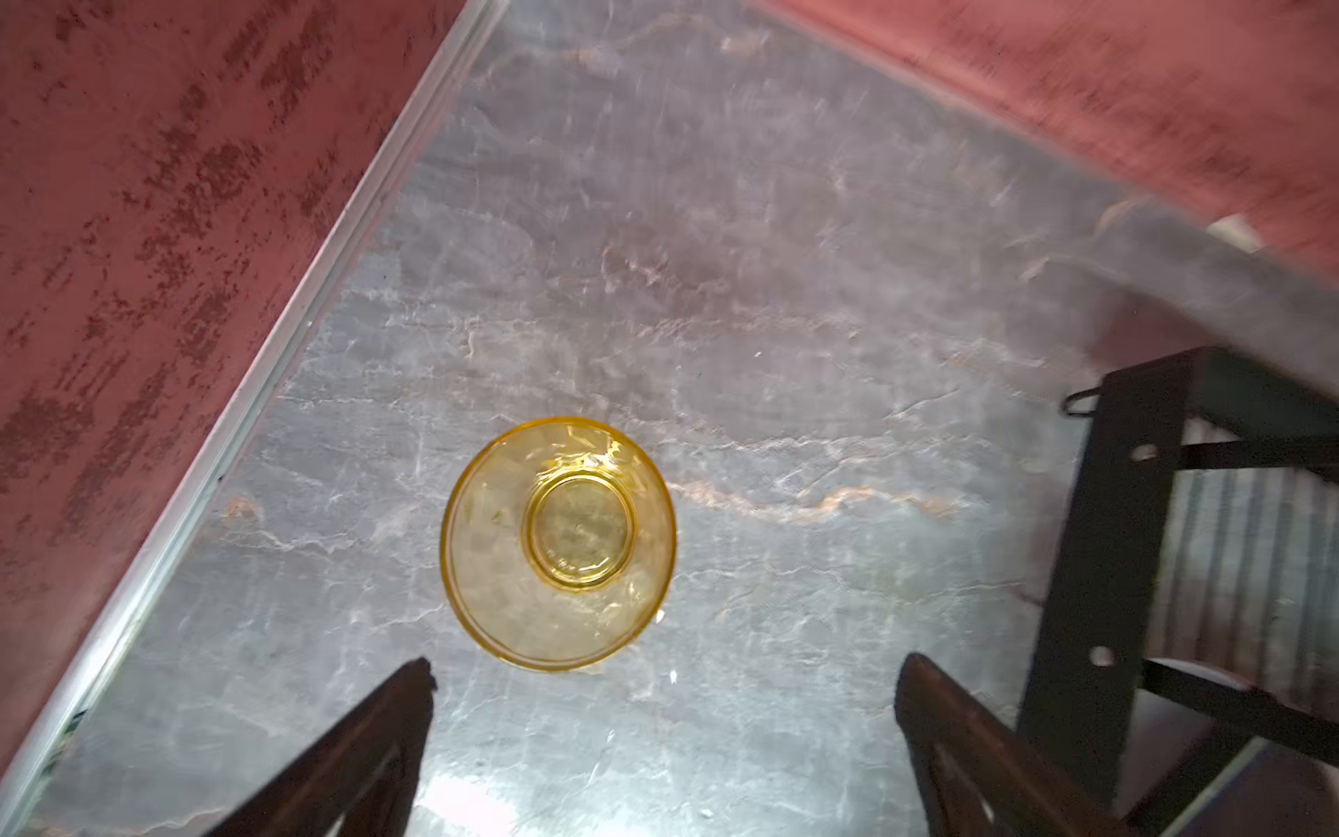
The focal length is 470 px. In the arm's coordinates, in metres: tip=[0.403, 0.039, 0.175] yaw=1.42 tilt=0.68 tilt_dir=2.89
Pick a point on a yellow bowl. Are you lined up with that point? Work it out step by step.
Yellow bowl: pixel (560, 513)
Going straight down, the gripper lands at: (642, 617)
Gap right in the image ≈ -0.041 m
Gap up in the image ≈ 0.035 m
Image right, in the arm's axes = (cos(yaw), sin(yaw)) = (cos(1.42), sin(1.42)) = (0.150, 0.989)
Image up, in the arm's axes = (-sin(yaw), cos(yaw)) = (-0.989, 0.150)
Move = gap right · image right + gap up · image up = -0.041 · (0.150, 0.989) + 0.035 · (-0.989, 0.150) = (-0.041, -0.035) m
New position = tip + move = (0.403, 0.039) + (-0.041, -0.035) = (0.362, 0.004) m
Distance to move = √((-0.041)² + (-0.035)²) = 0.054 m
Lined up (within 0.02 m)? 0.054 ≥ 0.02, so no
